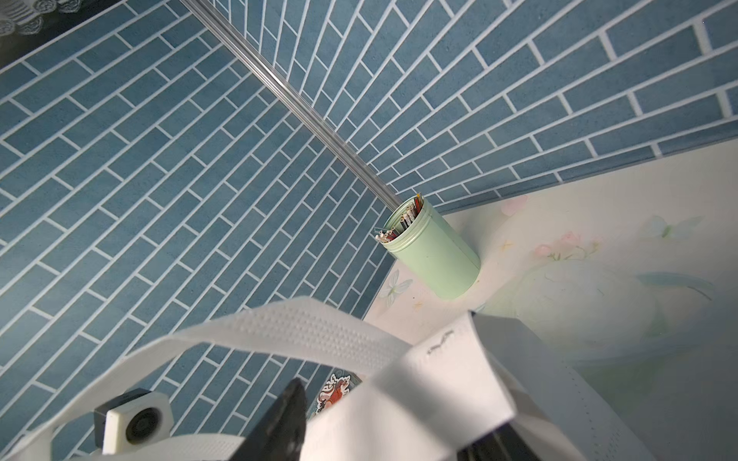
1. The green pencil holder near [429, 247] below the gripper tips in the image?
no
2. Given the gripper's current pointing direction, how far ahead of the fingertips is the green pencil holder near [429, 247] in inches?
12.5 inches
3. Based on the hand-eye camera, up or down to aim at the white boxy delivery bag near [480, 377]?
up
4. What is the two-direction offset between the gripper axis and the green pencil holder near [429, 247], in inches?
right: 3.6 inches and down: 4.6 inches
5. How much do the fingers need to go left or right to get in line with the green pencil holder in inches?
right: 3.6 inches
